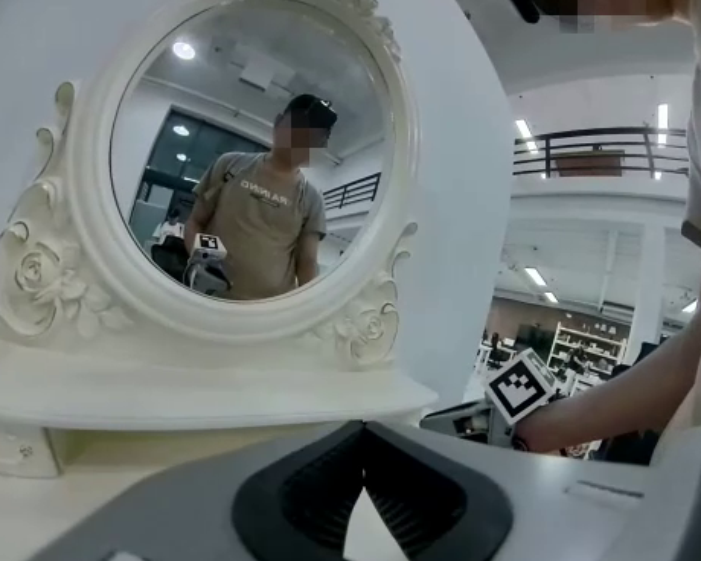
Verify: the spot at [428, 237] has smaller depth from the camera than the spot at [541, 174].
Yes
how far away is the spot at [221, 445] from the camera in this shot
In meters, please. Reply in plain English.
The z-distance from the camera to the spot at [221, 445] is 0.248 m.
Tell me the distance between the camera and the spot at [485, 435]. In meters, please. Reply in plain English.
From where the picture was taken, the spot at [485, 435] is about 0.233 m away.
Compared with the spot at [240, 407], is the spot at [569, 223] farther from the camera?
Yes
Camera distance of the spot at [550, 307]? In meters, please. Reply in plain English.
In camera coordinates, the spot at [550, 307] has a depth of 4.346 m.
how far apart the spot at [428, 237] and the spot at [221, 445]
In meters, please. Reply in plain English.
From the spot at [428, 237] to the spot at [221, 445] it is 0.579 m.
